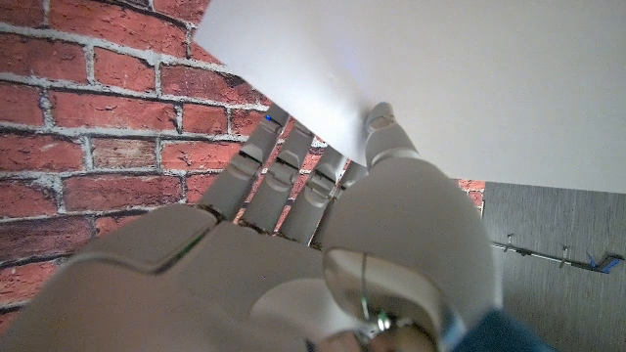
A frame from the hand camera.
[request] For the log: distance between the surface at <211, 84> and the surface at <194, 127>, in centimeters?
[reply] 9.4 centimeters.
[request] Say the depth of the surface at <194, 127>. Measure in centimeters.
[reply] 46.1 centimeters.
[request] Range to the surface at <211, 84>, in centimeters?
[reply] 47.1 centimeters.
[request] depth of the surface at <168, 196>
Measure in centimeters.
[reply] 44.5 centimeters.
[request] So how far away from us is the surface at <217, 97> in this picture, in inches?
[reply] 18.8 inches.
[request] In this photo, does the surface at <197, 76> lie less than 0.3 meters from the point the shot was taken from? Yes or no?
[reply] No.
